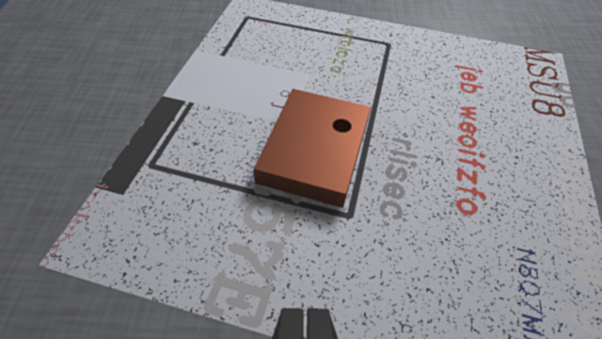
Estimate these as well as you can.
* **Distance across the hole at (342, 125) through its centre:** 0.01 metres
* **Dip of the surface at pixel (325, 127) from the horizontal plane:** 0 deg
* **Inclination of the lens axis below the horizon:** 53 deg
